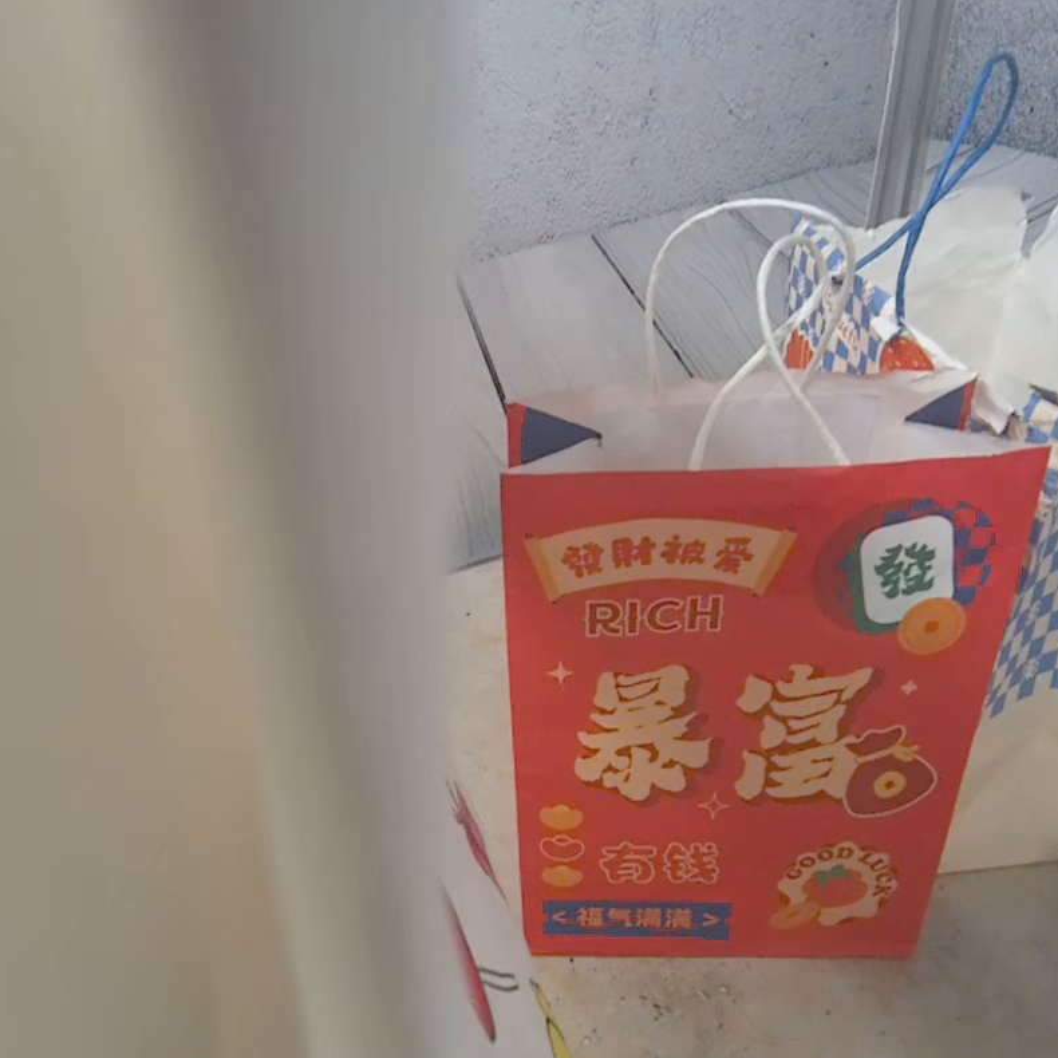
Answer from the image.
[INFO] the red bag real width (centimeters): 20
